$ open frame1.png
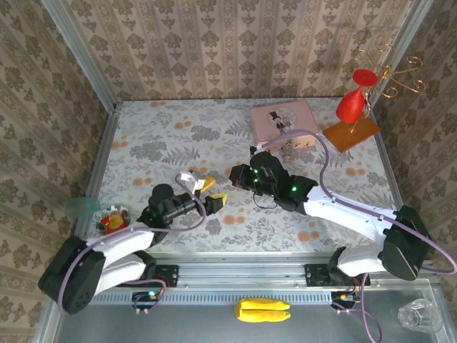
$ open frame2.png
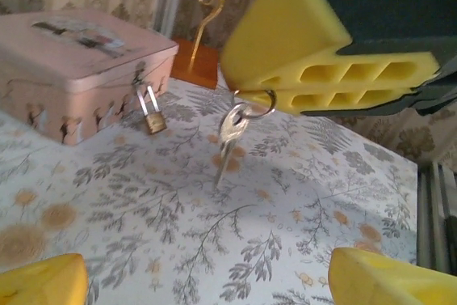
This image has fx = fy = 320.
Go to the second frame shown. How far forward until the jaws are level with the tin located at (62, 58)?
28.7 cm
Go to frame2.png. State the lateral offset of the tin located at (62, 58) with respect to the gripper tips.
left by 15.7 cm
